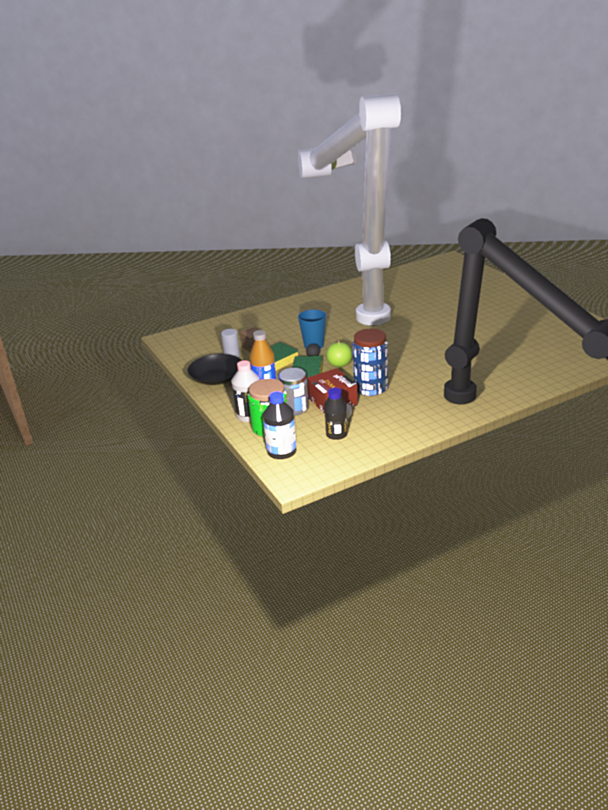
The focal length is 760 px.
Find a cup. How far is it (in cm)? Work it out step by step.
Location: (313, 327)
Endpoints: (301, 329), (324, 329)
Size in the image = 324 − 301 = 23 px
Actual size ≈ 6.6 cm
Distance from the camera = focal length × actual size / size in the image = 760 × 6.6 / 23 = 218.1 cm
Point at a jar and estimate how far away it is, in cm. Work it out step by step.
Location: (370, 361)
Endpoints: (370, 328), (370, 395)
Size in the image = 395 − 328 = 67 px
Actual size ≈ 16.6 cm
Distance from the camera = focal length × actual size / size in the image = 760 × 16.6 / 67 = 188.3 cm
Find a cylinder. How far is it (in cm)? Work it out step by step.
Location: (230, 342)
Endpoints: (228, 329), (231, 354)
Size in the image = √((231 − 228)² + (354 − 329)²) = 25 px
Actual size ≈ 7.0 cm
Distance from the camera = focal length × actual size / size in the image = 760 × 7.0 / 25 = 212.8 cm
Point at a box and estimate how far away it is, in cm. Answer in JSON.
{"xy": [328, 381], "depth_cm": 186.2}
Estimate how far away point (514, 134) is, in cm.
477.3
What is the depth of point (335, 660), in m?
2.286
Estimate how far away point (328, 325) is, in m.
2.269
